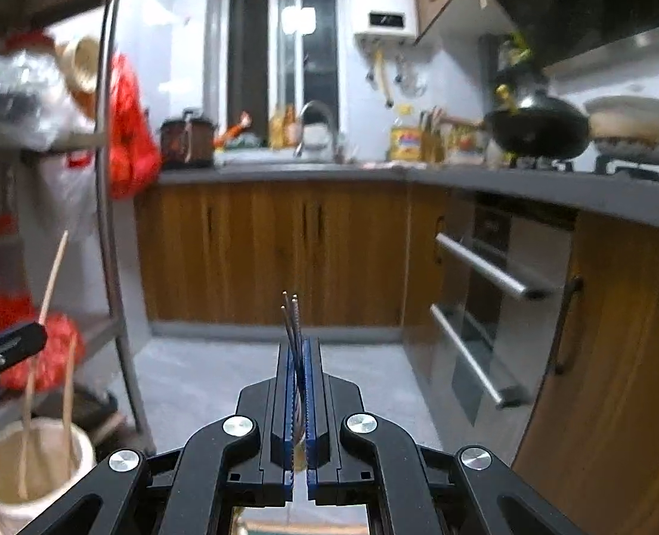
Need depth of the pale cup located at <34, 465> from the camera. 15.3 cm, roughly.
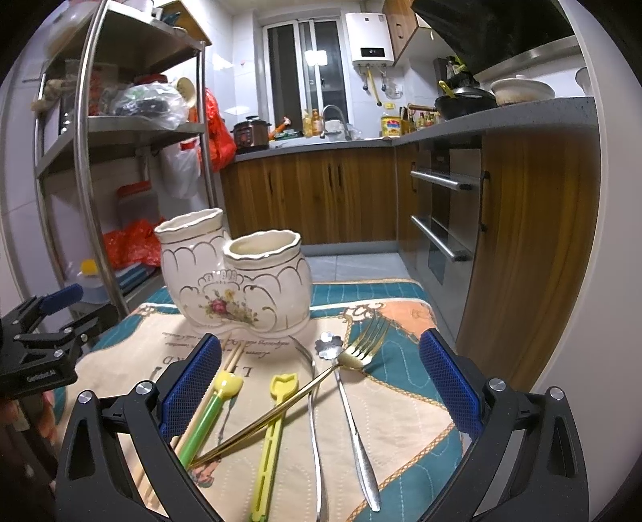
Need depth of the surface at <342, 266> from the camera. 162.0 cm, roughly.
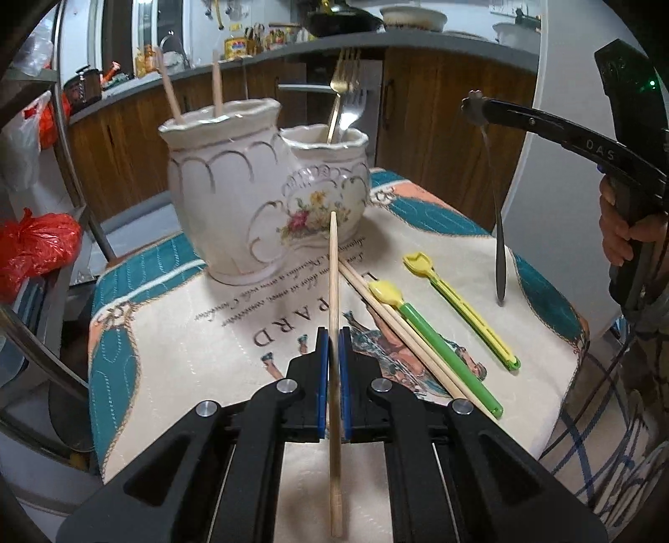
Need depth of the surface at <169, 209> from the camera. 129.5 cm, roughly.
